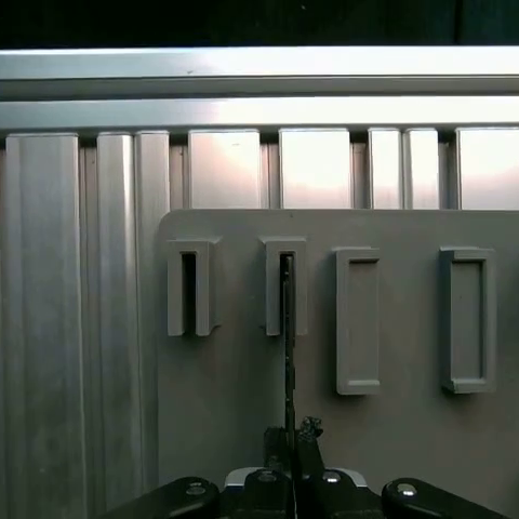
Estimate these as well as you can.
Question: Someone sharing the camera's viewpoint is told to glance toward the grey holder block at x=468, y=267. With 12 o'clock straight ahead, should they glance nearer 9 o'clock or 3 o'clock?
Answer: 3 o'clock

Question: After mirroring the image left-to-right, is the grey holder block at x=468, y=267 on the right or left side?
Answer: Left

